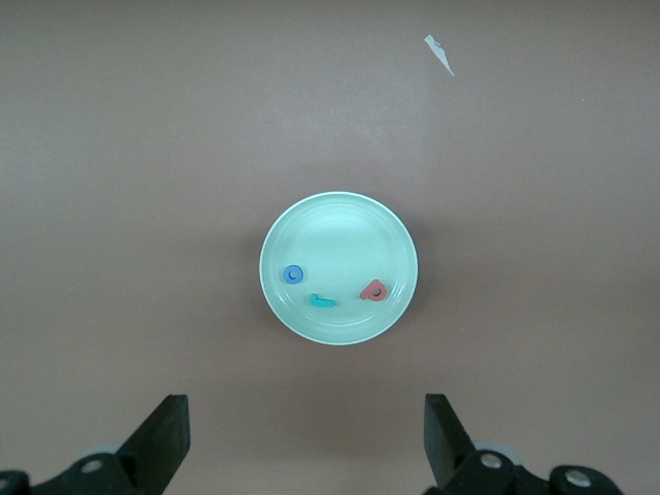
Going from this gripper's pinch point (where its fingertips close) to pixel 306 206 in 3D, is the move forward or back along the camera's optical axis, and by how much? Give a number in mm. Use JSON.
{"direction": "forward", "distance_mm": 331}

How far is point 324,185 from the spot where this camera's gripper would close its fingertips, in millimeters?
371

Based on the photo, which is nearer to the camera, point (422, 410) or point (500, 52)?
point (500, 52)

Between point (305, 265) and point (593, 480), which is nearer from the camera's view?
point (593, 480)

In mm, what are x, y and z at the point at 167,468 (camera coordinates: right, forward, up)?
(-54, 130, -71)

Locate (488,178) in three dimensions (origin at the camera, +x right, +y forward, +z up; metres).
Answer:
(0.194, 0.498, 0.091)

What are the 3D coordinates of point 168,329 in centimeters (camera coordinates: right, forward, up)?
(-22.7, 54.9, -10.7)

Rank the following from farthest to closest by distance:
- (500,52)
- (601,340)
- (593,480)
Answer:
(601,340)
(500,52)
(593,480)

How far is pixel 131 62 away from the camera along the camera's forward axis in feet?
1.576

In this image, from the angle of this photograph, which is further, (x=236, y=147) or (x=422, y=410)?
(x=422, y=410)

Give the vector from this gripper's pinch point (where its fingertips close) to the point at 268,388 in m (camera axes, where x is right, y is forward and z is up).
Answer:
(-0.081, 0.398, -0.130)

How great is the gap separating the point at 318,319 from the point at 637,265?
422mm

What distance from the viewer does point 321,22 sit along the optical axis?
467mm

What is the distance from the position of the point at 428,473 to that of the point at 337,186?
439 mm

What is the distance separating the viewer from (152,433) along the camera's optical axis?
121 mm

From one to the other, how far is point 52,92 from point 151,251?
0.226m

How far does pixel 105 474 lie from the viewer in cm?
10.0

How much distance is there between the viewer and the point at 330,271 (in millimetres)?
523

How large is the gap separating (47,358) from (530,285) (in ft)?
2.213

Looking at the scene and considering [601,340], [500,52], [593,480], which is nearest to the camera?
[593,480]

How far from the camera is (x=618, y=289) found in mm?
522

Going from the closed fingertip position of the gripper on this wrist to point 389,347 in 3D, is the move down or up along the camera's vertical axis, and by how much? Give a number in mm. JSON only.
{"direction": "down", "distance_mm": 68}

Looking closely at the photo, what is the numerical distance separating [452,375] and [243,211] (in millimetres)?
360

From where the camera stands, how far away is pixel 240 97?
0.486m

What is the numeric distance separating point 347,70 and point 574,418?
22.21 inches

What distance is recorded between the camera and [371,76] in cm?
47.8

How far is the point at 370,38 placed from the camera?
1.539 ft
